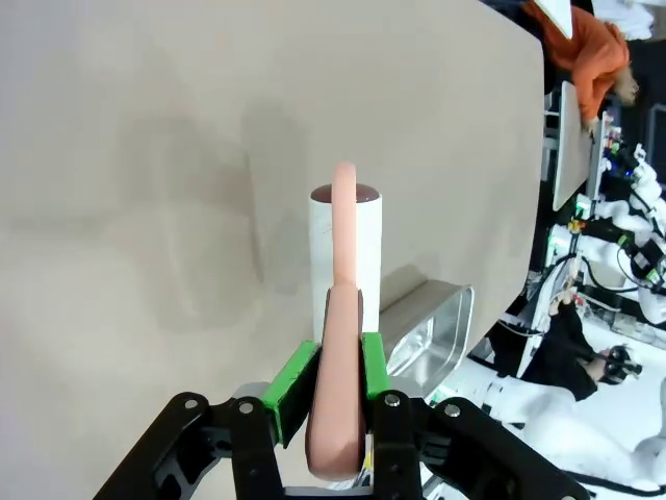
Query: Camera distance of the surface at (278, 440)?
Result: I'd say 0.112 m.
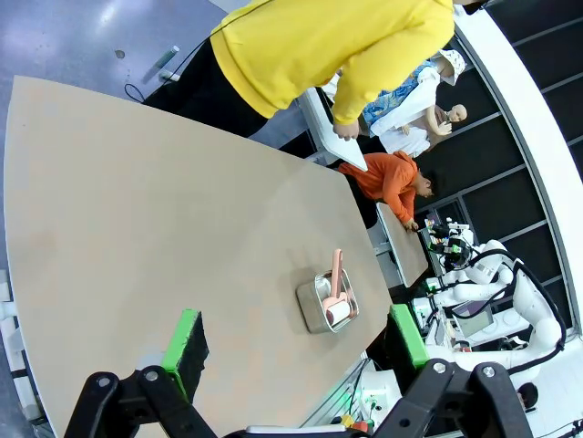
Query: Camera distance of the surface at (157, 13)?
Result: I'd say 1.946 m.
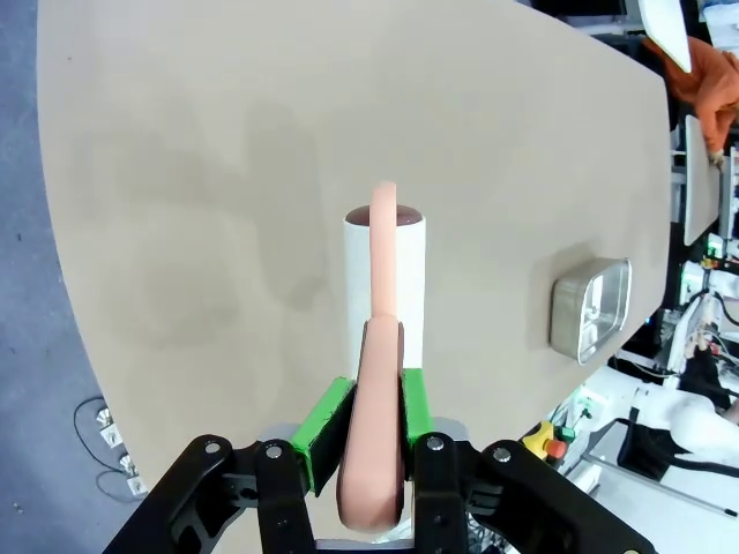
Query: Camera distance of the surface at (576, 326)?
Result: I'd say 0.499 m.
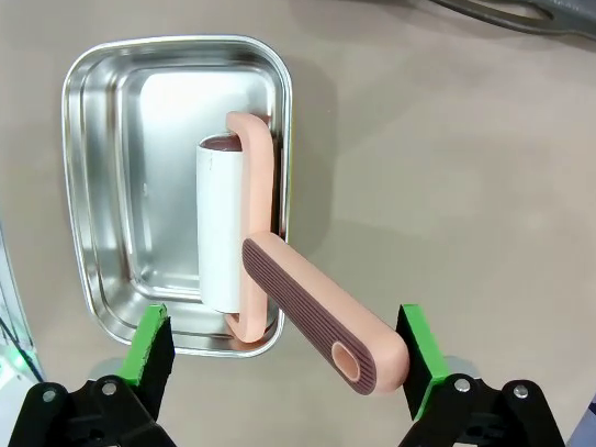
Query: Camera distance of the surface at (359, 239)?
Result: I'd say 0.269 m.
